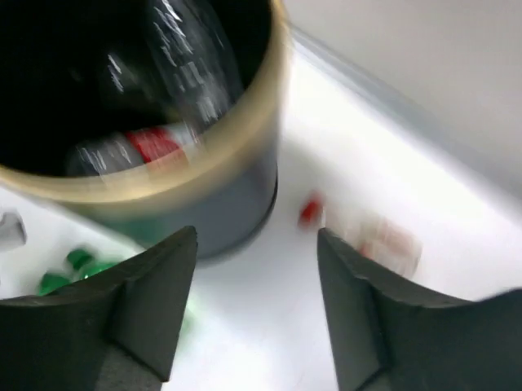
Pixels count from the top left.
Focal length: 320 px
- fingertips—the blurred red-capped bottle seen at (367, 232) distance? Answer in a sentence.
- The straight-line distance between the gripper tips and the blurred red-capped bottle seen at (367, 232) is 30.1 centimeters.
